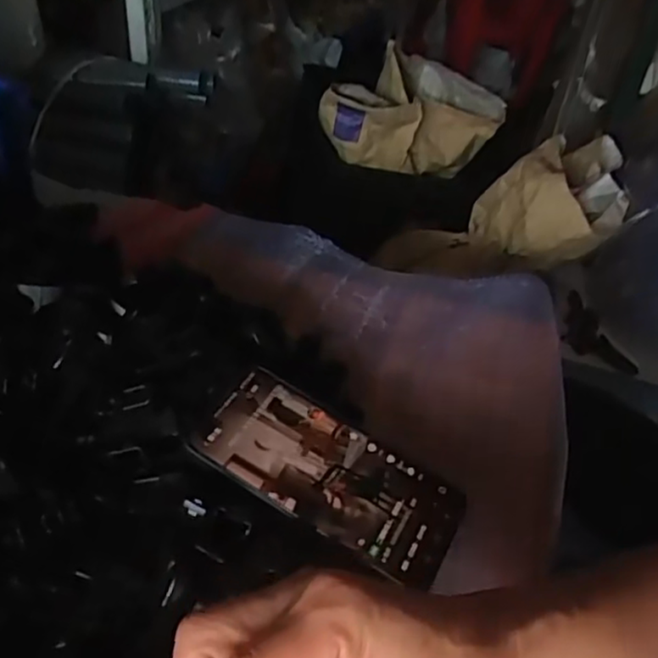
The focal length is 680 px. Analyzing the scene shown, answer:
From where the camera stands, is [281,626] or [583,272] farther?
[583,272]

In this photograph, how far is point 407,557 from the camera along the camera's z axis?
0.380 meters

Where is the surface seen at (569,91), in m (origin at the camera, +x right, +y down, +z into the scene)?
(0.409, -0.405, 1.151)

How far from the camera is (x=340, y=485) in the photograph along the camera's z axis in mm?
399

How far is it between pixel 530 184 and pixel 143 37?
60.0 centimetres

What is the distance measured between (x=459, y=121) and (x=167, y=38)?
0.554 metres

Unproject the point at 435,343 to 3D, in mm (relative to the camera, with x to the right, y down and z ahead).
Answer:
(88, 12, 561)

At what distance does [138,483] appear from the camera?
1.274 feet

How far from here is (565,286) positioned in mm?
1090

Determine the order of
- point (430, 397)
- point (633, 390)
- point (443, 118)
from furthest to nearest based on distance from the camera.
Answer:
point (443, 118) > point (633, 390) > point (430, 397)

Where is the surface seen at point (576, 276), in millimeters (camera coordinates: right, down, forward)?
(390, -84, 1068)

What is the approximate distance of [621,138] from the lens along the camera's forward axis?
1030mm

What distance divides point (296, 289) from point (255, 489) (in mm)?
234

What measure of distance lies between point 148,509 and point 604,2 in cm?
104.3

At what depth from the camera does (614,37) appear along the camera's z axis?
3.439 feet

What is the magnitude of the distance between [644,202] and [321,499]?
0.700 meters

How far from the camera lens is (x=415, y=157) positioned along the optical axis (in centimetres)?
126.8

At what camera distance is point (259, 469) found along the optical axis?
0.393 m

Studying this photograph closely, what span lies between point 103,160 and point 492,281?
19.68 inches

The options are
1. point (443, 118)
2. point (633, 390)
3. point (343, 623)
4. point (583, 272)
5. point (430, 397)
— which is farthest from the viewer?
point (443, 118)

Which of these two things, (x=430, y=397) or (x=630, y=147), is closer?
(x=430, y=397)

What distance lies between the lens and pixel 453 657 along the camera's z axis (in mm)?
230

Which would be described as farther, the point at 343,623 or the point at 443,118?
the point at 443,118
